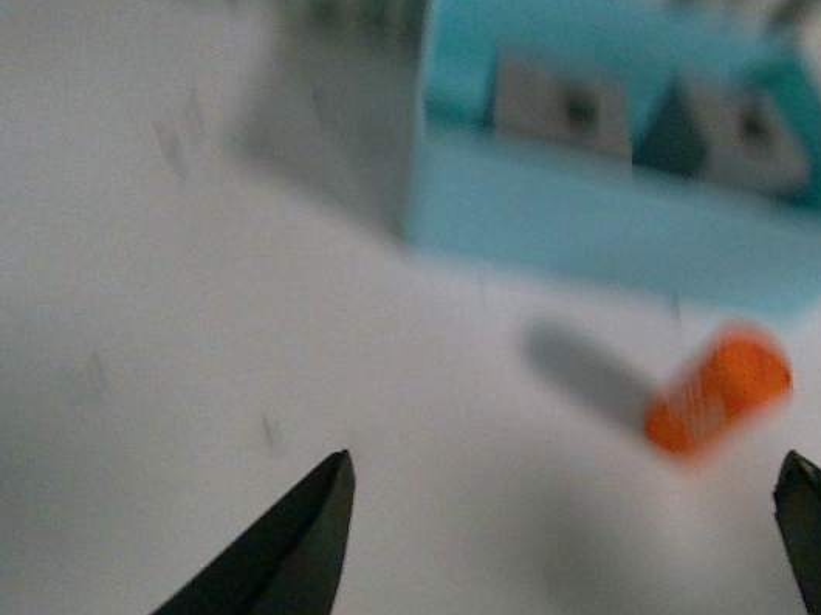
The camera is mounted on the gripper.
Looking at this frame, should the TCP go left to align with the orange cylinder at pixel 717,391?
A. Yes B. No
B
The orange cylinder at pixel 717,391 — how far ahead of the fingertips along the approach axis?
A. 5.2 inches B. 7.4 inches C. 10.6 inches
B
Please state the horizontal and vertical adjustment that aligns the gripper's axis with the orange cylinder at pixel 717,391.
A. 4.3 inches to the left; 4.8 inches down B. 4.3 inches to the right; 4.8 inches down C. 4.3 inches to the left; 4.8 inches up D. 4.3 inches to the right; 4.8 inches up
B
